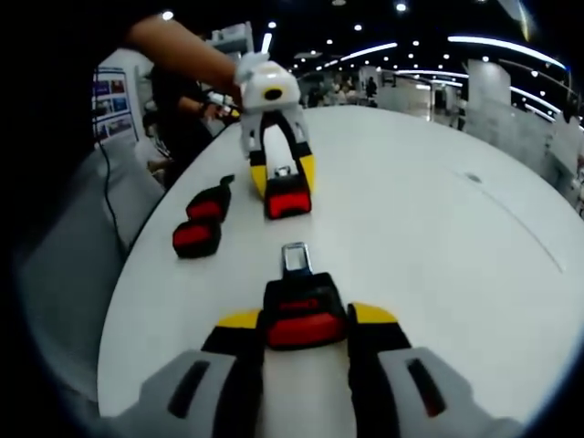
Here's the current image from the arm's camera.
distance camera pixel (x=153, y=243)
Give it in mm.
=> 217
Depth ordering question: pixel (x=244, y=77) in front of pixel (x=240, y=201) relative to the camera? True or false?
=> true
From the camera, how far is pixel (x=232, y=272), in mm?
=> 166
Estimate the camera's range to pixel (x=373, y=72). Give it in mm.
=> 4059
